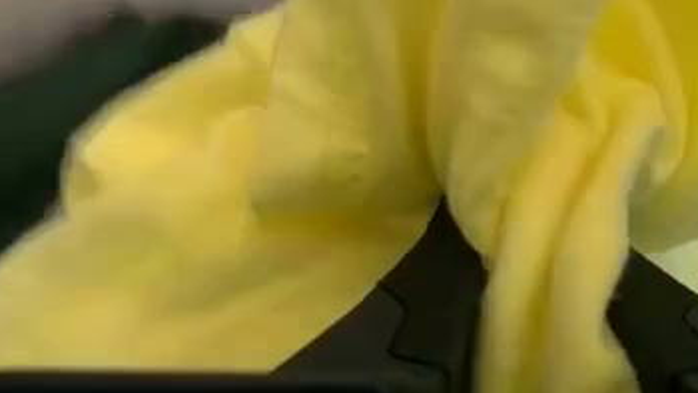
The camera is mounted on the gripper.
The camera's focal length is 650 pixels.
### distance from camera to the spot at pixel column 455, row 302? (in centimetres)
6.9 centimetres or so.

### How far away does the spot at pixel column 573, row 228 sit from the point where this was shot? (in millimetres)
Somewhere near 77 millimetres.

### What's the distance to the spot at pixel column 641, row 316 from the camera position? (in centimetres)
It's roughly 6.5 centimetres from the lens.

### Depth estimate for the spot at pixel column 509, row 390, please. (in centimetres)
I'd estimate 7.3 centimetres.

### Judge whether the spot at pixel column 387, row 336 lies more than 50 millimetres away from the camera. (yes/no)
yes

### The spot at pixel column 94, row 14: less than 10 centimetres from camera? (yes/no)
no

